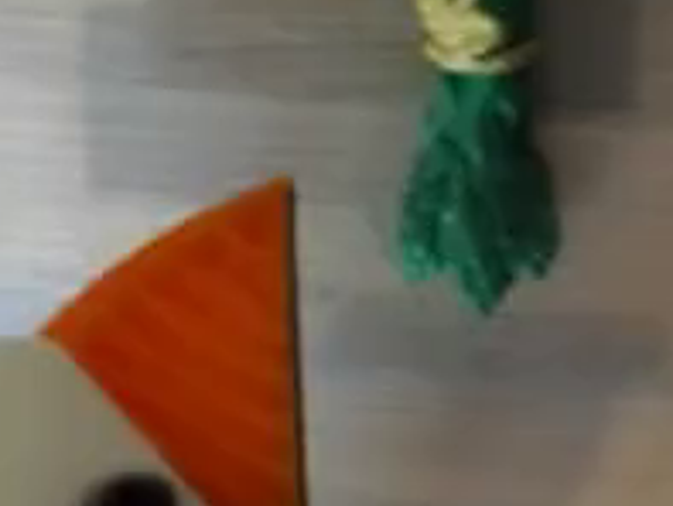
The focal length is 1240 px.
(1) What's the straight distance from the spot at [613, 80] over to the spot at [500, 121]?
[A] 17 mm
[B] 25 mm
[C] 36 mm
[D] 12 mm
Solution: C
(2) Estimate depth: the spot at [449, 305].
[A] 182 mm
[B] 114 mm
[C] 290 mm
[D] 71 mm
Solution: C
(3) From the camera, how far is the spot at [80, 52]?
[A] 263 mm
[B] 1086 mm
[C] 422 mm
[D] 677 mm
Solution: A
(4) What is the depth value of the spot at [377, 104]?
[A] 161 mm
[B] 457 mm
[C] 95 mm
[D] 271 mm
Solution: D
